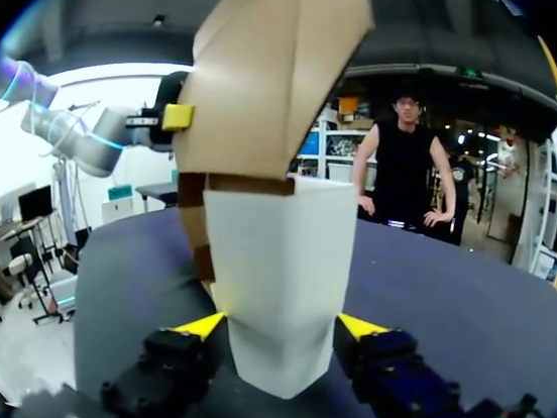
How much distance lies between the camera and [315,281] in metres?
0.085

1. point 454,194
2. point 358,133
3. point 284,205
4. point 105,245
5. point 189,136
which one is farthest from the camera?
point 358,133

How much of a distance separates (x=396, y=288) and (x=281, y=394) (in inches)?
8.43

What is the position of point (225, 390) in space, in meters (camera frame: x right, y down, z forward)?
(-0.039, 0.128, 0.106)

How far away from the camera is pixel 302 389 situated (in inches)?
4.22

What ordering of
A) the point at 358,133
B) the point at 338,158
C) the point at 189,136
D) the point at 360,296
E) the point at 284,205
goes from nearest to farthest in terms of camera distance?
1. the point at 284,205
2. the point at 189,136
3. the point at 360,296
4. the point at 358,133
5. the point at 338,158

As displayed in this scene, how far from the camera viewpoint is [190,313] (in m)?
0.192

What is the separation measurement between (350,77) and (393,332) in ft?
12.658

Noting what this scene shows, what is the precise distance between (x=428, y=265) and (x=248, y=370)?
1.160ft

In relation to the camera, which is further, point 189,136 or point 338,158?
point 338,158

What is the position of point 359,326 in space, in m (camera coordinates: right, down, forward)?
(0.040, 0.056, 0.085)

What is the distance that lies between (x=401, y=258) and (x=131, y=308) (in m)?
0.425

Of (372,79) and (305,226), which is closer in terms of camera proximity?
(305,226)

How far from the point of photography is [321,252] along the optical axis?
87 millimetres

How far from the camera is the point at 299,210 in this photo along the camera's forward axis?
0.251ft

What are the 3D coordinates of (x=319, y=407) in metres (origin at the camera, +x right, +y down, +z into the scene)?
(0.028, 0.131, 0.093)

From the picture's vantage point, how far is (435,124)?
99.80 inches

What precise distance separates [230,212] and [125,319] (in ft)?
0.651

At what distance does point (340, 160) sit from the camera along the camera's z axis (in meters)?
2.803

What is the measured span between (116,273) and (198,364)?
301 millimetres

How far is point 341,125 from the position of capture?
2664 millimetres

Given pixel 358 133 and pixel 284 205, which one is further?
pixel 358 133

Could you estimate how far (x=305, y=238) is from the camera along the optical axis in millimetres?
80
